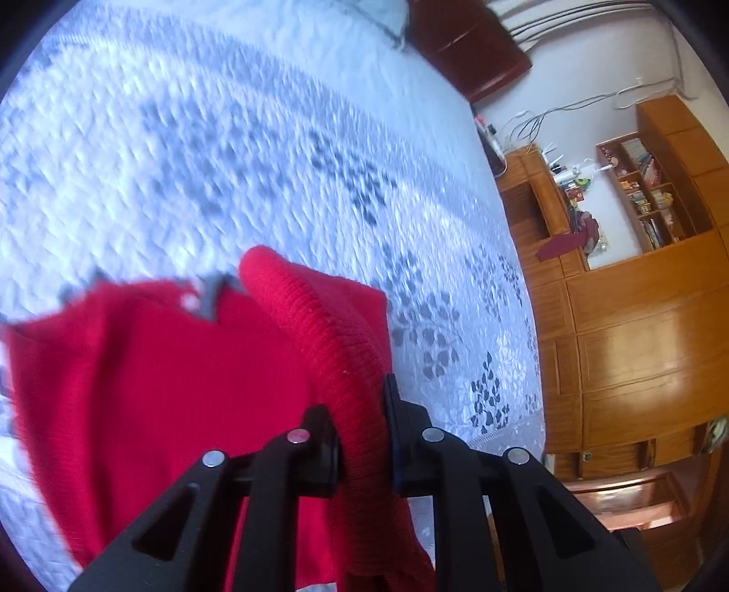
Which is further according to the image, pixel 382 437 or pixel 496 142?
pixel 496 142

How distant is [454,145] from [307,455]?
1.01 m

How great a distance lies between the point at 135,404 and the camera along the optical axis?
0.14 meters

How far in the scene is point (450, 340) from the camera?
44.9 cm

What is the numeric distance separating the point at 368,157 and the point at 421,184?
0.493 ft

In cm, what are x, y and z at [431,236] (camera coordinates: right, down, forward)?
(12.8, -13.9, 50.8)

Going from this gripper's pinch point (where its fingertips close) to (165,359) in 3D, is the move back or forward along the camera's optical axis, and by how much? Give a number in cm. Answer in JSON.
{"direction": "forward", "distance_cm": 3.4}

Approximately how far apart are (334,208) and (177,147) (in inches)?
8.77

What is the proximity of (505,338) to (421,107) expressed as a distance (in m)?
0.74

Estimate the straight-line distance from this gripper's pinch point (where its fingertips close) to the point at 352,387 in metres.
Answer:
0.03

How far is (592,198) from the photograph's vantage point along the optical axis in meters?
1.81

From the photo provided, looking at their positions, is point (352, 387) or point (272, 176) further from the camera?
point (272, 176)

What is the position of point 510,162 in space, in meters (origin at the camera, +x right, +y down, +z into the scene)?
(1.215, -1.219, 1.854)

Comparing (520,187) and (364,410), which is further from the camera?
(520,187)

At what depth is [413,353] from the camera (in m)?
0.38

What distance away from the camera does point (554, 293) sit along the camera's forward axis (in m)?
1.53

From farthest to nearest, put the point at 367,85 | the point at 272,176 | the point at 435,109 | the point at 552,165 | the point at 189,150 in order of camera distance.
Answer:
the point at 552,165
the point at 435,109
the point at 367,85
the point at 272,176
the point at 189,150

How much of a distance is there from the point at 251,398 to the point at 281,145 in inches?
12.47

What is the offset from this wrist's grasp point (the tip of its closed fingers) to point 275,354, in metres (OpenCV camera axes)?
(-0.072, 0.002, 0.090)

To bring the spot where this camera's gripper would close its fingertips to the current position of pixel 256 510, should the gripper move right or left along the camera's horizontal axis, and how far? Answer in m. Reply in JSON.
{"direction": "left", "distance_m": 0.026}

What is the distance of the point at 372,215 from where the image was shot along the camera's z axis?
0.41 m

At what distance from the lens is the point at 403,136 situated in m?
0.56

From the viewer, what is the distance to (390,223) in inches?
17.44

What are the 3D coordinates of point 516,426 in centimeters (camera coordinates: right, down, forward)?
(37.4, 28.5, 57.1)

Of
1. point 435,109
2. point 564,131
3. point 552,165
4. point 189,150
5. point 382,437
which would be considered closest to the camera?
point 382,437

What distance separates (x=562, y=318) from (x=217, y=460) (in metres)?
1.92

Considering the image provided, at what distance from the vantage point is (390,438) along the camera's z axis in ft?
0.29
